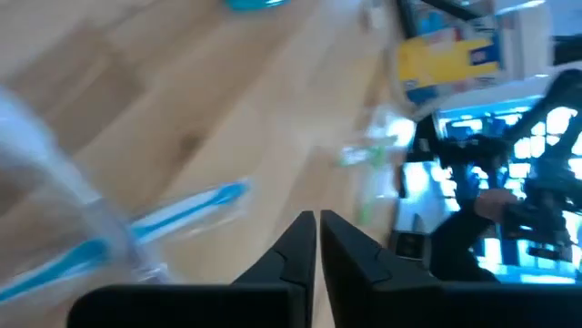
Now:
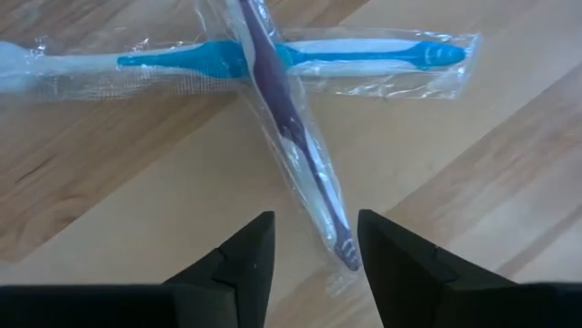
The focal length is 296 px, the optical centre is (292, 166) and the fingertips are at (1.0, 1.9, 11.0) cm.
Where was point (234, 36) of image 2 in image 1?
[96, 233]
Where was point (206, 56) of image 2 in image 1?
[70, 264]
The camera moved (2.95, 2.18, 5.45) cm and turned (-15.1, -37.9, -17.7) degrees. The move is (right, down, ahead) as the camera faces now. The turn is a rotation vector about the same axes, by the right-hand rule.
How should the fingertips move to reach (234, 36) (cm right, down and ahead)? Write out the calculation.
Match in image 1: (96, 233)
Lens distortion: small
Without the rotation = (96, 233) rotated by (15.1, 37.9, 17.7) degrees = (316, 124)
Parallax in y = 124 - 36 = 88 px
Pixels from centre = 124 - 166 = -42 px
Depth = (focal length * move down - pixels from centre * move ahead) / parallax = (296 * 2.18 - (-42) * 5.45) / 88 = (645.28 - (-228.9)) / 88 = 874.18 / 88 = 9.9 cm
Right of the camera = (x - centre x) * depth / focal length = (234 - 292) * 9.9 / 296 = -1.9 cm
Down from the camera = (y - centre y) * depth / focal length = (36 - 166) * 9.9 / 296 = -4.3 cm
Offset = (right, down, depth) - fingertips = (-1.9, -4.3, 9.9) - (1.0, 1.9, 11.0) = (-2.9, -6.2, -1.1) cm
Would closing now pinch that exact spot? no
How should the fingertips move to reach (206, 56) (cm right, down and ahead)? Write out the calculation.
Match in image 1: (70, 264)
Lens distortion: small
Without the rotation = (70, 264) rotated by (15.1, 37.9, 17.7) degrees = (295, 141)
Parallax in x = 295 - 206 = 89 px
Pixels from centre = 295 - 292 = 3 px
Depth = (focal length * move right - pixels from centre * move ahead) / parallax = (296 * 2.95 - 3 * 5.45) / 89 = (873.2 - 16.35) / 89 = 856.85 / 89 = 9.6 cm
Right of the camera = (x - centre x) * depth / focal length = (206 - 292) * 9.6 / 296 = -2.8 cm
Down from the camera = (y - centre y) * depth / focal length = (56 - 166) * 9.6 / 296 = -3.6 cm
Offset = (right, down, depth) - fingertips = (-2.8, -3.6, 9.6) - (1.0, 1.9, 11.0) = (-3.8, -5.5, -1.4) cm
Would closing now pinch that exact spot? no
